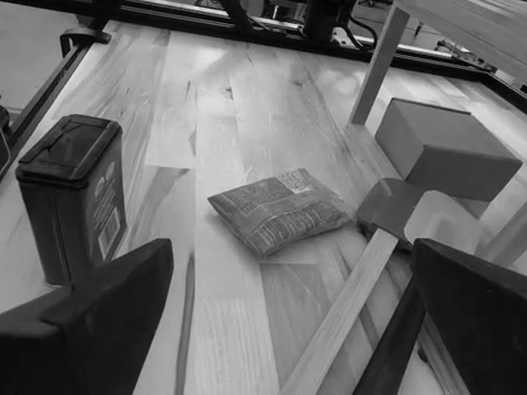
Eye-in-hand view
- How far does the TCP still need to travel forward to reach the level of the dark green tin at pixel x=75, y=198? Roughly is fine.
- 6 cm more.
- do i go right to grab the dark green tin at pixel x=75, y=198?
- No.
